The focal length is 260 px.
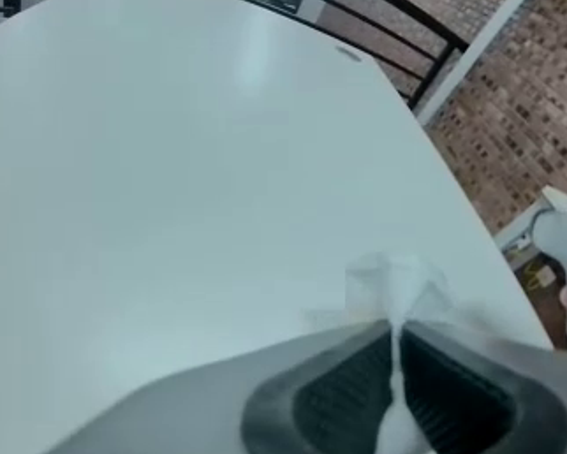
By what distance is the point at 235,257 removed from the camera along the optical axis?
163 mm

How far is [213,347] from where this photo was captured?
0.433ft

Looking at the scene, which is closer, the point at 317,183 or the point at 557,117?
the point at 317,183

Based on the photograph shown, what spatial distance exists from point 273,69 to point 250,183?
0.213 meters

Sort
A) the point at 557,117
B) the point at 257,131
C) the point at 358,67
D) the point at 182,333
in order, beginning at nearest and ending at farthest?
the point at 182,333
the point at 257,131
the point at 358,67
the point at 557,117

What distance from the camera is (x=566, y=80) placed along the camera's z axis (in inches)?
26.71

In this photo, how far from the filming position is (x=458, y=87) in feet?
4.429

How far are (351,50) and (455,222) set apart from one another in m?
0.508

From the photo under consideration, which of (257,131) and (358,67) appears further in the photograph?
(358,67)

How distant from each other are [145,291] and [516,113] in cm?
170.1

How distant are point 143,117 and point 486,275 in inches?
13.21

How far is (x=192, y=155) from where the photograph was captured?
0.198 m

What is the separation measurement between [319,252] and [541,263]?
1400 mm

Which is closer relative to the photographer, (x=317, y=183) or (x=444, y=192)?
(x=317, y=183)

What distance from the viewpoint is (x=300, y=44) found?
42.3 centimetres

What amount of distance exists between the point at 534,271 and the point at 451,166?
86.0cm

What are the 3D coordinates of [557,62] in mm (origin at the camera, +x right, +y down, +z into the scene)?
(1350, -859, 704)

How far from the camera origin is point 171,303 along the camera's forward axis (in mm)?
139

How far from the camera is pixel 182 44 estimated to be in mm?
285

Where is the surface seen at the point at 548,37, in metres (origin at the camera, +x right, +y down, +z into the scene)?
(1.359, -1.047, 0.719)

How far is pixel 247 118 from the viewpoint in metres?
0.243

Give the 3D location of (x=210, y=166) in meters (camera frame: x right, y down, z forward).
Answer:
(-0.054, -0.042, 0.197)

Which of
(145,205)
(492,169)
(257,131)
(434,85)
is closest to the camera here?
(145,205)
